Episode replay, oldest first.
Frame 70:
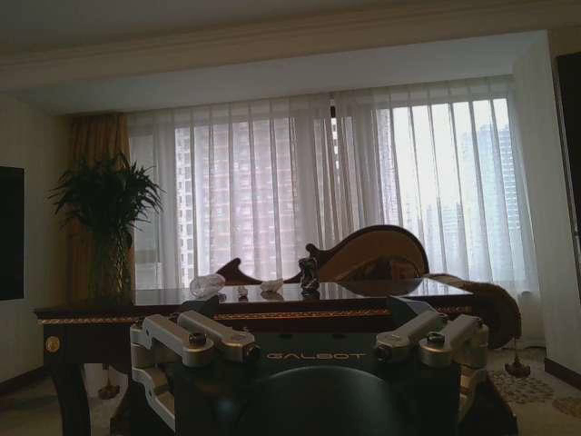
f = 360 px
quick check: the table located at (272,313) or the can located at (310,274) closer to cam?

the table

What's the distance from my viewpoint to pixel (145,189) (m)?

2.7m

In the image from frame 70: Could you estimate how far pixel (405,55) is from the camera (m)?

2.4m

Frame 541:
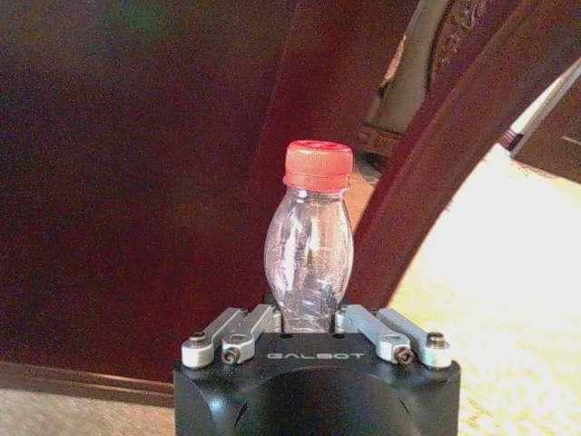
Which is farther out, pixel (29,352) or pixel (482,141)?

pixel (29,352)

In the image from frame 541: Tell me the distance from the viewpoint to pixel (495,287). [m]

1.0m

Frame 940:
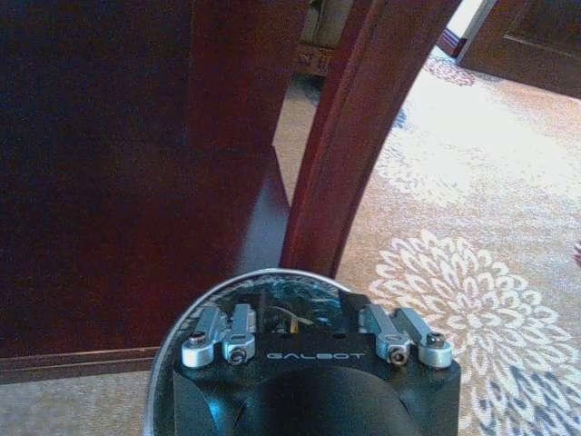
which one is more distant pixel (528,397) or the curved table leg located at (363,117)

pixel (528,397)

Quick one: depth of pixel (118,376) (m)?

0.5m

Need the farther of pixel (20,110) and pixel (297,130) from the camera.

pixel (297,130)

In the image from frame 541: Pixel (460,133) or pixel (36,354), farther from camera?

pixel (36,354)

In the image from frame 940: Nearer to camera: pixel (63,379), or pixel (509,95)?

pixel (63,379)

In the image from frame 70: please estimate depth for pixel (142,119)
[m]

3.4m

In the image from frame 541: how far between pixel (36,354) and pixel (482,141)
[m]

0.6m

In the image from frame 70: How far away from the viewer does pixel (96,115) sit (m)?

3.3m

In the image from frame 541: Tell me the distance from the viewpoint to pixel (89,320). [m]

0.5m

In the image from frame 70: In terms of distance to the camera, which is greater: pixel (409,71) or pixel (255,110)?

pixel (255,110)

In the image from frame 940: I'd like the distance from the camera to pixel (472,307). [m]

0.7m

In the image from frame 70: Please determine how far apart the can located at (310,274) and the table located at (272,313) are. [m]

0.2m

